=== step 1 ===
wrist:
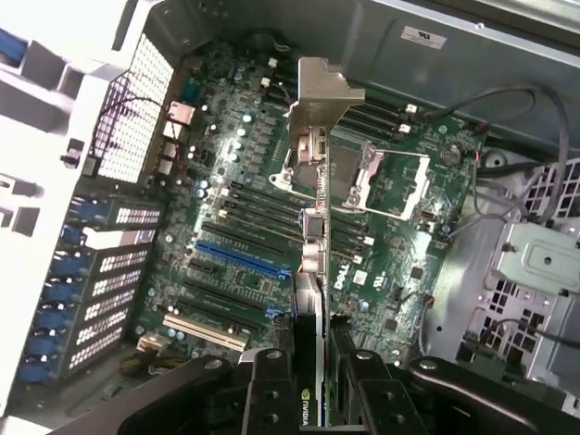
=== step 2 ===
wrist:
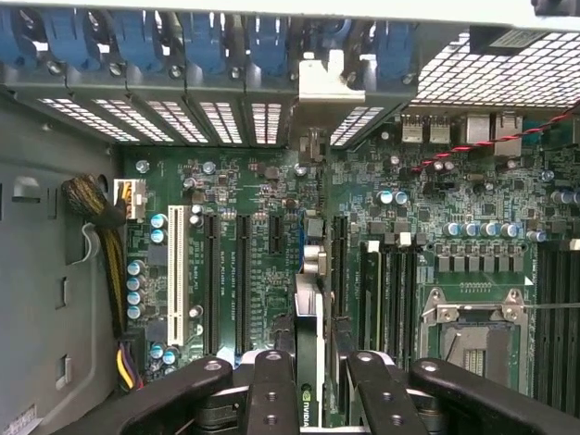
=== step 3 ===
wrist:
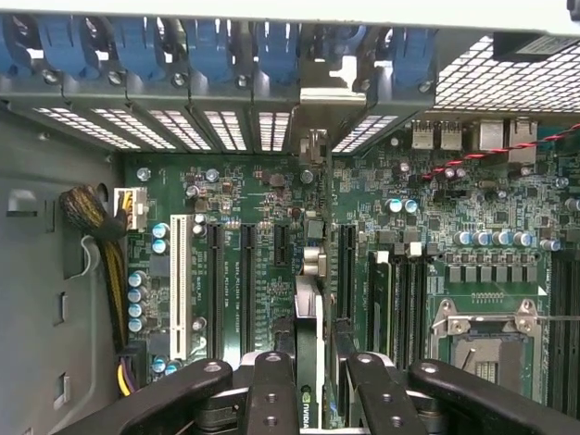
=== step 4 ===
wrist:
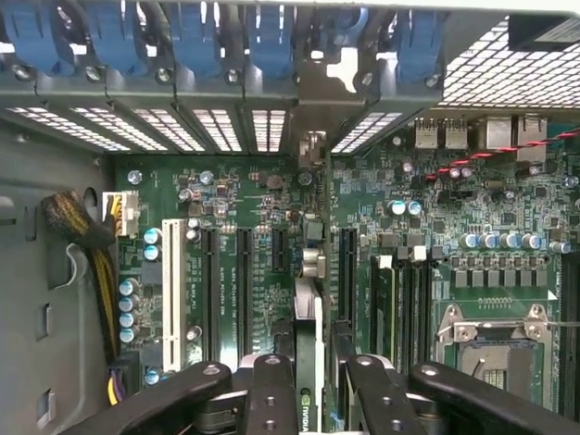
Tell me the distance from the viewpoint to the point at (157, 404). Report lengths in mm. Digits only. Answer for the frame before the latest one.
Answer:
81
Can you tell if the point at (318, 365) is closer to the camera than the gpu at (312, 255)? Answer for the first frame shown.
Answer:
yes
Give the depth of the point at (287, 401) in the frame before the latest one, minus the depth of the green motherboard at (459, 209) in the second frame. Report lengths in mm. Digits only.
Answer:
-163
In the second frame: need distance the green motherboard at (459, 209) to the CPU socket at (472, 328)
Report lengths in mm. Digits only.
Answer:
81
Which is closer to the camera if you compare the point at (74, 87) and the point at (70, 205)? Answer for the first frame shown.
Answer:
point at (70, 205)
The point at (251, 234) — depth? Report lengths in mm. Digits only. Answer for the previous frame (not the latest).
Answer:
222
